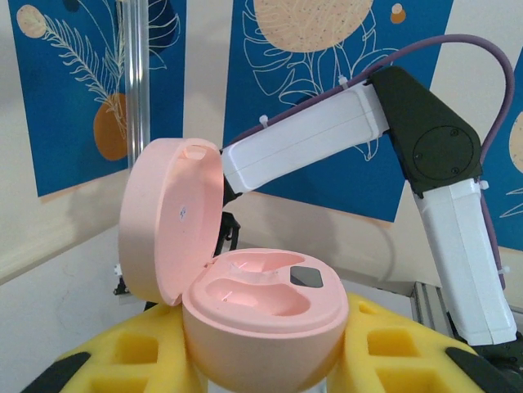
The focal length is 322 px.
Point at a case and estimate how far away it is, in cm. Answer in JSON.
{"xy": [262, 328], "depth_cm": 6.0}
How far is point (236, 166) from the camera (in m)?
0.356
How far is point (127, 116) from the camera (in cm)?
80.7
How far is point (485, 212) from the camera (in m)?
0.325
